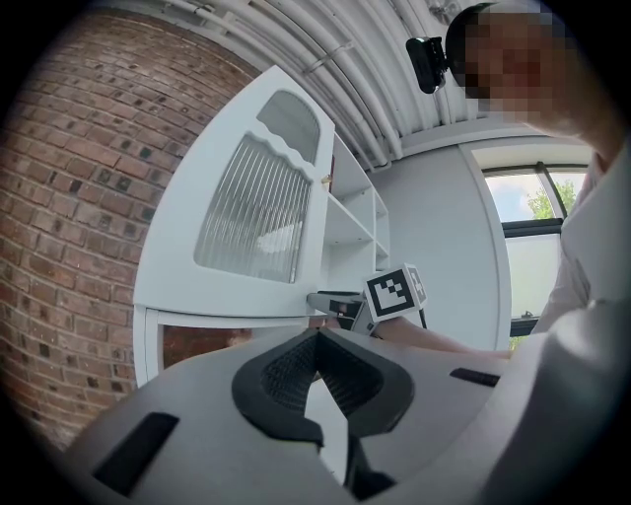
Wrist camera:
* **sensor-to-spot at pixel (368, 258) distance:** 66.3 centimetres
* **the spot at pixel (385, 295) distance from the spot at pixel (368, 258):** 50.5 centimetres
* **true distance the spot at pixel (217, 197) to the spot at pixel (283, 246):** 13.4 centimetres
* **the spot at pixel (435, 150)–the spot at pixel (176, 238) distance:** 191.3 centimetres
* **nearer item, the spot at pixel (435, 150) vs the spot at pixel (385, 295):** the spot at pixel (385, 295)
